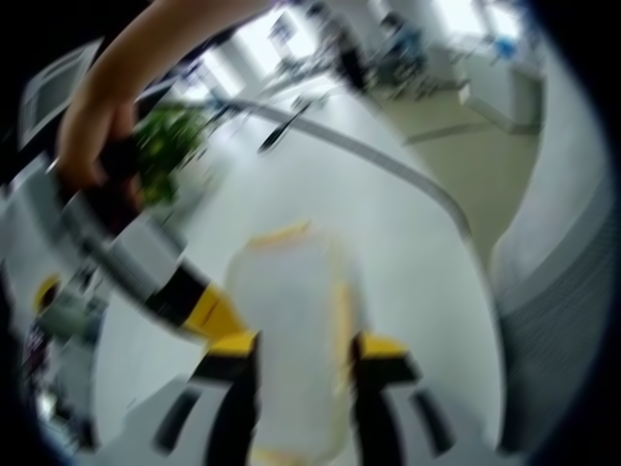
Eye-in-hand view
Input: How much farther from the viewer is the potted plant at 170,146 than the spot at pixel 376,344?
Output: About 0.307 m
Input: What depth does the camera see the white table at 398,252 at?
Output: About 0.196 m
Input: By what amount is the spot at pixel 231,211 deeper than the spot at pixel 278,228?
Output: About 0.100 m
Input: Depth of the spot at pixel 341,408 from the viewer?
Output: About 0.127 m
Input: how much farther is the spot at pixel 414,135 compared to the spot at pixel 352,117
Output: About 1.121 m
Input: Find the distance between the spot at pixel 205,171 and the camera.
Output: About 0.490 m
